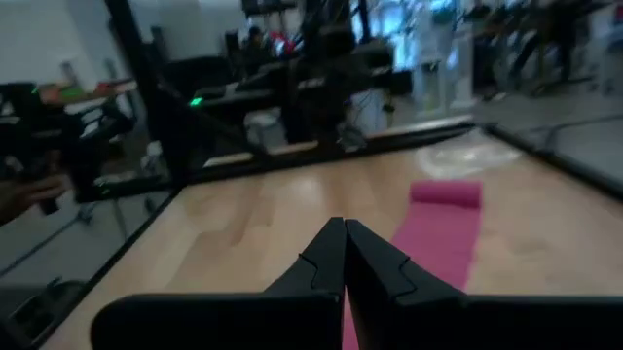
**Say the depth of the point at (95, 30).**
3.09 m.

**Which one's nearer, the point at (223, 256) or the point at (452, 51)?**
The point at (223, 256).

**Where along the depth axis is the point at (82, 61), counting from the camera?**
3.04 m.

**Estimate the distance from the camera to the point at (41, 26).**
2.78 m.

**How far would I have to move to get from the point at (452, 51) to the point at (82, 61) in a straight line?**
4.07 m.

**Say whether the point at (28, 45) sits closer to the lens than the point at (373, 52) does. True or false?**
False.

